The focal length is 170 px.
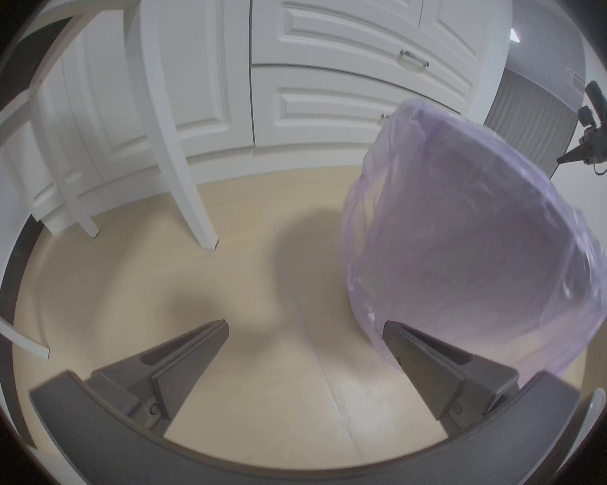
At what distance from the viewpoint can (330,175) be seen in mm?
466

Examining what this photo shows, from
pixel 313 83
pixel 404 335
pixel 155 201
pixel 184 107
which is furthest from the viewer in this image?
pixel 155 201

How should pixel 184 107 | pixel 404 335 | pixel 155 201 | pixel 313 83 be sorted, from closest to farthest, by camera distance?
pixel 404 335 → pixel 184 107 → pixel 313 83 → pixel 155 201

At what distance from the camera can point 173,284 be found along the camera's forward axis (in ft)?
0.776

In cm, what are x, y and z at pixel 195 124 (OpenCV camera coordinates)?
(-22.8, -24.7, 27.9)

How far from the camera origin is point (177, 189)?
0.181m

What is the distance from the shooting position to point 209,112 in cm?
27.2

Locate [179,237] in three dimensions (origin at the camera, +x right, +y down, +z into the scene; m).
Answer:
(-0.244, -0.009, 0.294)

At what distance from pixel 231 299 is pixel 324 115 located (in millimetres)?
439

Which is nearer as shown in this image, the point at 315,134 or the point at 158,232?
the point at 158,232

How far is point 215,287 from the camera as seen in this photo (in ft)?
0.799

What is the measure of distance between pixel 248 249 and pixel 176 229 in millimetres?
168

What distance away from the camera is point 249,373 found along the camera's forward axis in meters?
0.178

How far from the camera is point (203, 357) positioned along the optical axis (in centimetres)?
6.8

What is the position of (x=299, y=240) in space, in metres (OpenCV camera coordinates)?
(-0.007, -0.003, 0.311)

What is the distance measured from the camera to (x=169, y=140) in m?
0.138

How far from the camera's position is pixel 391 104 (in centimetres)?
36.3

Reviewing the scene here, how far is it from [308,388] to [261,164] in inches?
18.61

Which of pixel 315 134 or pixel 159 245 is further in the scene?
pixel 315 134

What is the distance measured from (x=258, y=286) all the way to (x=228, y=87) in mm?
375

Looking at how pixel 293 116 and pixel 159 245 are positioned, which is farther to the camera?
pixel 293 116

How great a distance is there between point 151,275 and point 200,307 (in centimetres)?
12.1

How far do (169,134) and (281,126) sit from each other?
0.282 meters
